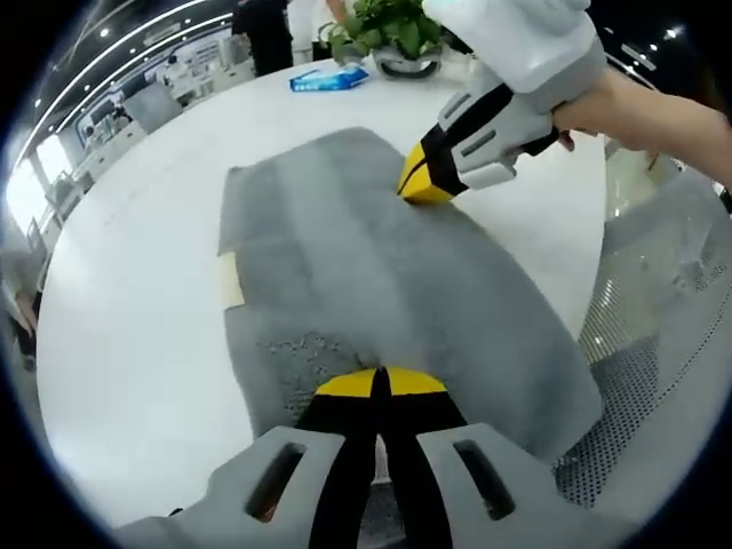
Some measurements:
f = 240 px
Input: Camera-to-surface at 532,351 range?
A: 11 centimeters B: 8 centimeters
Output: A
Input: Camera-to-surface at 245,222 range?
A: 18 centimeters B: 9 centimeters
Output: A
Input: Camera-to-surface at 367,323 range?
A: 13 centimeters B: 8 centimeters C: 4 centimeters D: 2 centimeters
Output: A
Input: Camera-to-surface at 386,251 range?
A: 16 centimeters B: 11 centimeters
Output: A
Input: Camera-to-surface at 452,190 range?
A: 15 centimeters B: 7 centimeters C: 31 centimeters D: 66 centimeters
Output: A
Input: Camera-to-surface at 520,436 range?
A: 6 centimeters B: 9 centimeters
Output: B
